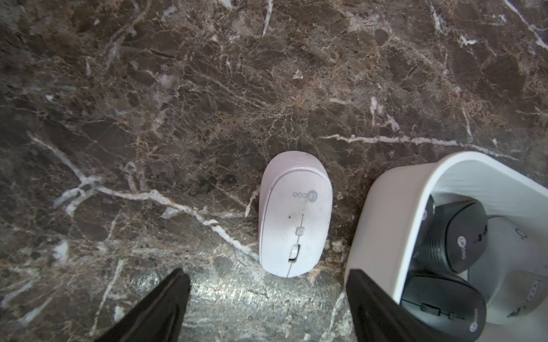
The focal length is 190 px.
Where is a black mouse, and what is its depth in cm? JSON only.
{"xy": [453, 245], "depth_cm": 17.5}
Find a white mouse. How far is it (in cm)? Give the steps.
Position in the image: (295, 197)
Opposite edges: (292, 276), (298, 151)
Apparent size = √((298 - 292)² + (276 - 151)²) = 125 px
Actual size ≈ 9.7 cm
Distance = focal length · actual size / apparent size = 190 · 9.7 / 125 = 14.7 cm
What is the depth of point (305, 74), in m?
0.176
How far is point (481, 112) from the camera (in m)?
0.225
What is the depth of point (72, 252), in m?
0.136
